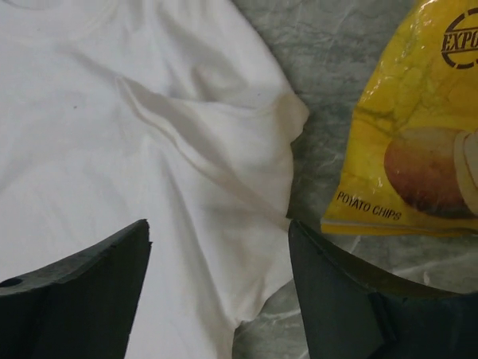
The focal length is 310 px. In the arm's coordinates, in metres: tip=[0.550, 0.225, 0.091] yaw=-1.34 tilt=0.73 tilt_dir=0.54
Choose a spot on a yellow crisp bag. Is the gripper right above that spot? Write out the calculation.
Yellow crisp bag: at (414, 151)
Where the gripper would land: (239, 208)
Gap right in the picture ≈ 0.090 m
Gap up in the picture ≈ 0.035 m
Picture right, in the arm's axes = (cos(yaw), sin(yaw)) = (cos(-1.34), sin(-1.34)) = (0.229, -0.973)
Picture up, in the arm's axes = (-sin(yaw), cos(yaw)) = (0.973, 0.229)
Move = gap right × picture right + gap up × picture up = 0.090 × (0.229, -0.973) + 0.035 × (0.973, 0.229) = (0.055, -0.080) m
Target = tip + move = (0.550, 0.225) + (0.055, -0.080) = (0.605, 0.145) m
Distance to move = √(0.055² + (-0.080)²) = 0.097 m
Lined up (within 0.02 m)? 0.097 ≥ 0.02, so no
